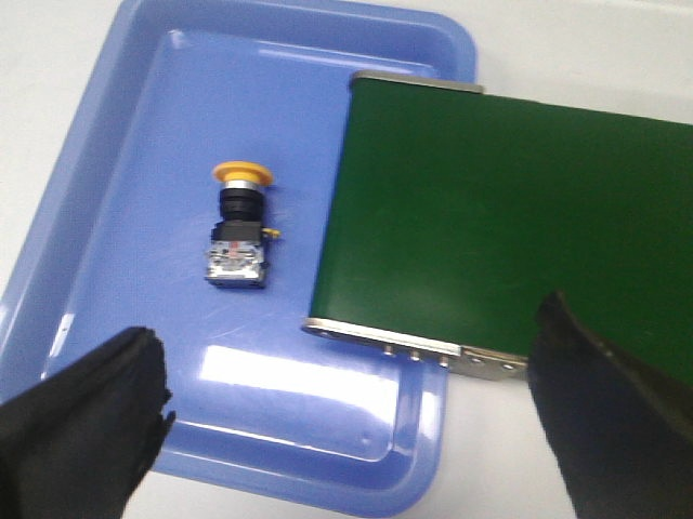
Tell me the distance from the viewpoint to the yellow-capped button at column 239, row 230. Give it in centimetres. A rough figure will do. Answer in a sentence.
The yellow-capped button at column 239, row 230 has a depth from the camera of 33 centimetres.
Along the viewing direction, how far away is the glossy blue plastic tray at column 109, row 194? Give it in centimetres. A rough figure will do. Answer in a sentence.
The glossy blue plastic tray at column 109, row 194 has a depth from the camera of 37 centimetres.
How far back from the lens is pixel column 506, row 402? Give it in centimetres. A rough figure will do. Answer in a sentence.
In camera coordinates, pixel column 506, row 402 has a depth of 32 centimetres.
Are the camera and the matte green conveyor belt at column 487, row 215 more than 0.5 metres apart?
No.
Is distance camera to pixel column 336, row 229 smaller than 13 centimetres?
No.
